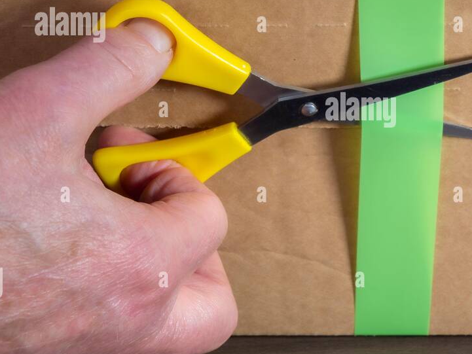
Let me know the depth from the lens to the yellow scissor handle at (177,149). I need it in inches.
Roughly 16.6 inches.
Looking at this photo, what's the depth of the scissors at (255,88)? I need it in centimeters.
Roughly 42.1 centimeters.
